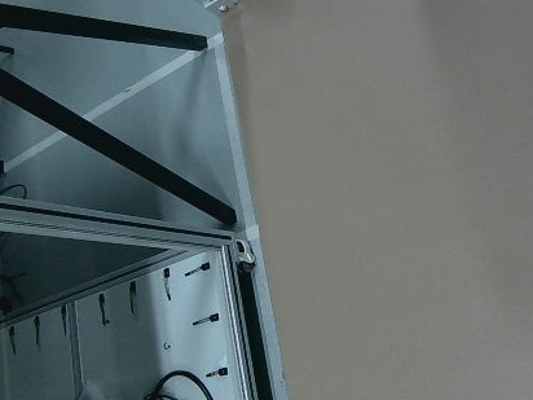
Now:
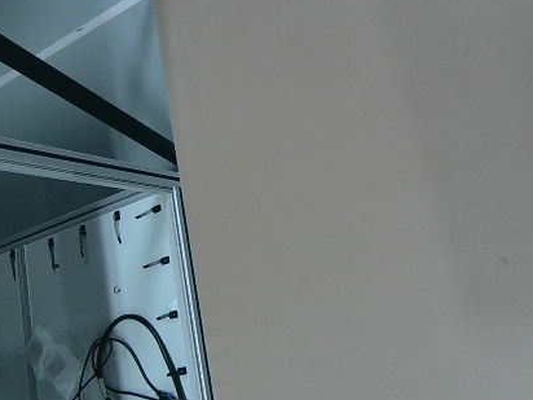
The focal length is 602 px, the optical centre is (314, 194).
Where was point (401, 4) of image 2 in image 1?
[479, 117]
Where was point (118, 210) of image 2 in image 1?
[167, 267]
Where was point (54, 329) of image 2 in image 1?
[105, 384]
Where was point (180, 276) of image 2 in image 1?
[229, 333]
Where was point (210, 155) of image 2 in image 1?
[294, 252]
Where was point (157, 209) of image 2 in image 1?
[206, 266]
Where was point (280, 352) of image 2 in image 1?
out of view
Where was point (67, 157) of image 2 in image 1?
[126, 222]
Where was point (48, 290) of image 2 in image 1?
[98, 345]
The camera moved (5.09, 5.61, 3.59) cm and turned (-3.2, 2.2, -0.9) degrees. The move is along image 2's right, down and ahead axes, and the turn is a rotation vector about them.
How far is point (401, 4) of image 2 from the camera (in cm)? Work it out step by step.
Match in image 1: (479, 117)
Lens distortion: small
With the camera's turn undone = (479, 117) rotated by (3.2, -2.2, 0.9) degrees = (457, 86)
Disparity in y = 86 - 4 = 82 px
Pixels from centre = 86 - 194 = -108 px
Depth = (focal length · move down - pixels from centre · move ahead) / disparity = (602 · 5.61 - (-108) · 3.59) / 82 = (3377.22 - (-387.72)) / 82 = 3764.94 / 82 = 45.9 cm
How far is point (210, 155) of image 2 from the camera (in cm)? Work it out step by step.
Match in image 1: (294, 252)
Lens distortion: small
With the camera's turn undone = (294, 252) rotated by (3.2, -2.2, 0.9) degrees = (270, 218)
Disparity in y = 218 - 155 = 63 px
Pixels from centre = 218 - 194 = 24 px
Depth = (focal length · move down - pixels from centre · move ahead) / disparity = (602 · 5.61 - 24 · 3.59) / 63 = (3377.22 - 86.16) / 63 = 3291.06 / 63 = 52.2 cm
